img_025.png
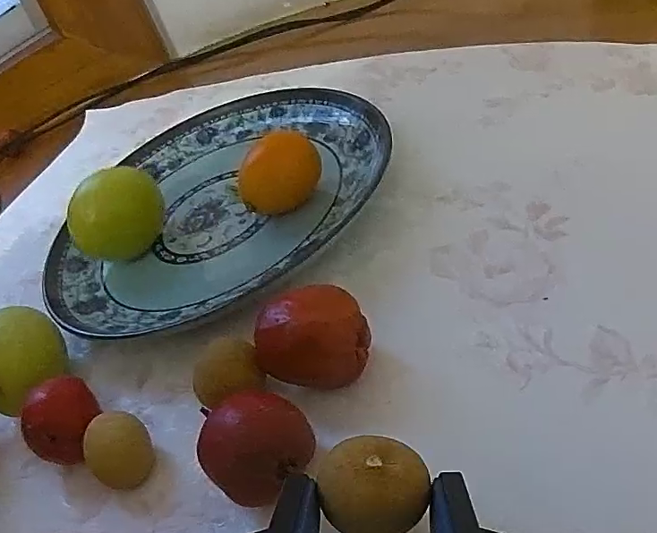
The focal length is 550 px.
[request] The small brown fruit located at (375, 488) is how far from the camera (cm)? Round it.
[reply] Roughly 11 centimetres
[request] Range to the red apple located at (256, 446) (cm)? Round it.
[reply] Roughly 13 centimetres
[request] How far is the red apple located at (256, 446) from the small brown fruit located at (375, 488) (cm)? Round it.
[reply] Roughly 4 centimetres
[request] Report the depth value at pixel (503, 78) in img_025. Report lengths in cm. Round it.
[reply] Roughly 28 centimetres
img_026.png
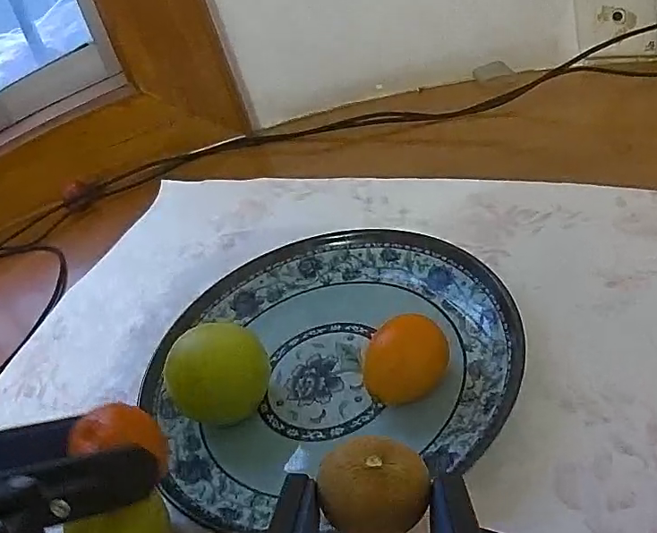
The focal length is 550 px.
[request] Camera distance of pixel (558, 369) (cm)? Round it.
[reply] Roughly 22 centimetres
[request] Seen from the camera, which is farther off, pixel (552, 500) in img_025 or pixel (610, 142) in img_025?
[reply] Pixel (610, 142) in img_025
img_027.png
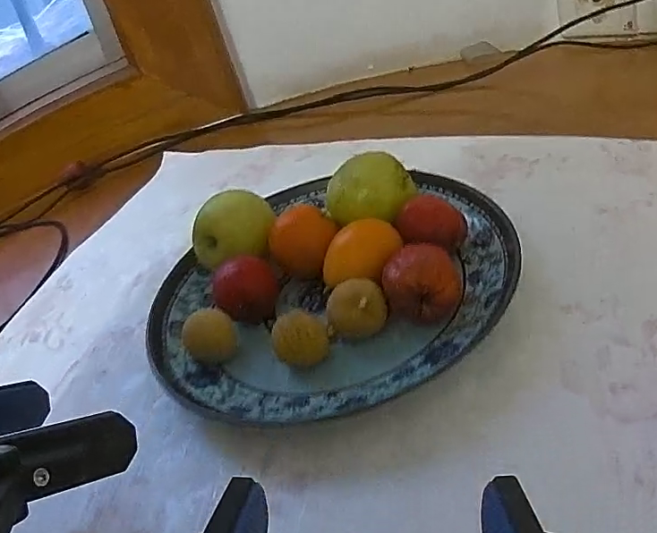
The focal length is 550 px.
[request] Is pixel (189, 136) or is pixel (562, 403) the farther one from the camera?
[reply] Pixel (189, 136)
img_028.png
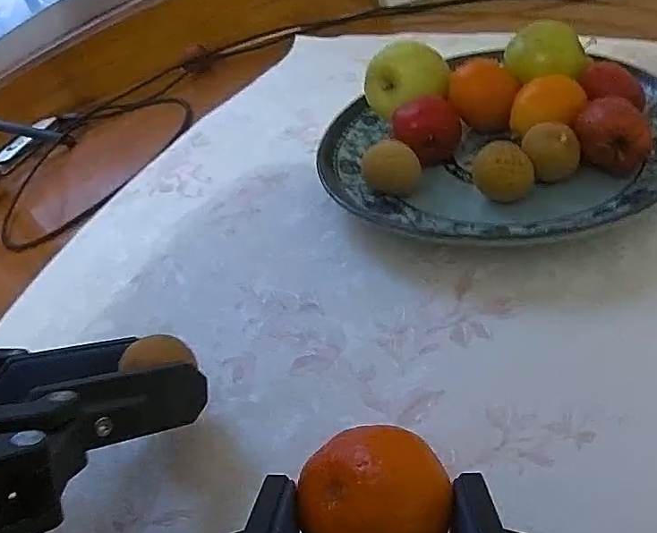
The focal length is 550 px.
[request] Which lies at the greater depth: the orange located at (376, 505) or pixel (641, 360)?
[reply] Pixel (641, 360)
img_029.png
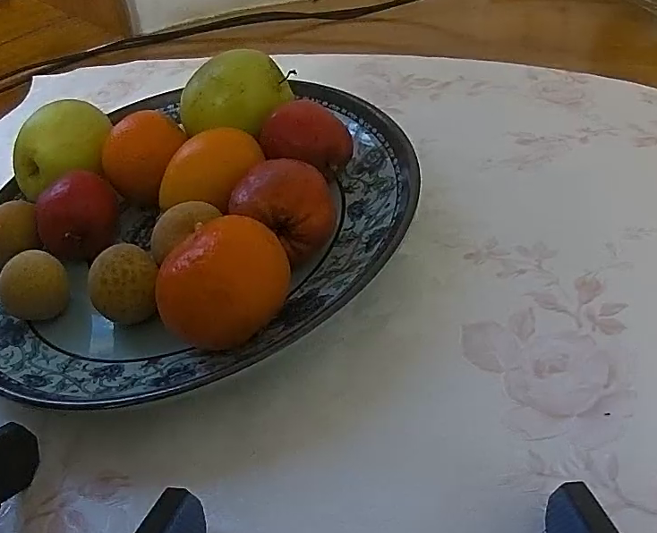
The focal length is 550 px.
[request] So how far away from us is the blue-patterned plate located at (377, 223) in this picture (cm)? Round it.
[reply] Roughly 17 centimetres
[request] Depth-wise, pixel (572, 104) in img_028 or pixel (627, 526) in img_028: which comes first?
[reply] Pixel (627, 526) in img_028
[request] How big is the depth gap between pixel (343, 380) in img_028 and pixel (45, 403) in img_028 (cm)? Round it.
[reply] Roughly 6 centimetres
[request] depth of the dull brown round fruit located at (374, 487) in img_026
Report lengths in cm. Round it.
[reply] Roughly 11 centimetres
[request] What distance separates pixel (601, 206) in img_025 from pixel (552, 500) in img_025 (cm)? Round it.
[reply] Roughly 12 centimetres
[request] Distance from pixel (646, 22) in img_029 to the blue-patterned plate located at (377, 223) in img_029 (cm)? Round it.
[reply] Roughly 38 centimetres
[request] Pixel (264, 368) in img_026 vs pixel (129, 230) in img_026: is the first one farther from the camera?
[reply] No
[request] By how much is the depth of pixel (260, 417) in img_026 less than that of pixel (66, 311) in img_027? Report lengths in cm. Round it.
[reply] 9 centimetres
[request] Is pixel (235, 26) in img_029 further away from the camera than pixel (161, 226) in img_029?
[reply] Yes
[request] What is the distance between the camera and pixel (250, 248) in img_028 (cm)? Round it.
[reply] Roughly 25 centimetres
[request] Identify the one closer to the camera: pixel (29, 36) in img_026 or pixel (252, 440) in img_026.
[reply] Pixel (252, 440) in img_026
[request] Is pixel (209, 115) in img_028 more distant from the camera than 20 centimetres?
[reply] Yes
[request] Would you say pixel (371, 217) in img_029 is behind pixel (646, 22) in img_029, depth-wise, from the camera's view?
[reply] No
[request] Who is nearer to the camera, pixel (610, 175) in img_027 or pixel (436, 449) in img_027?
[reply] Pixel (436, 449) in img_027
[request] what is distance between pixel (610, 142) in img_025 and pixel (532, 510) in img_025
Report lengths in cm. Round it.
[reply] Roughly 17 centimetres
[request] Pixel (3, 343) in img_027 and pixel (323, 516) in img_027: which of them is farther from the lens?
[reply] Pixel (3, 343) in img_027
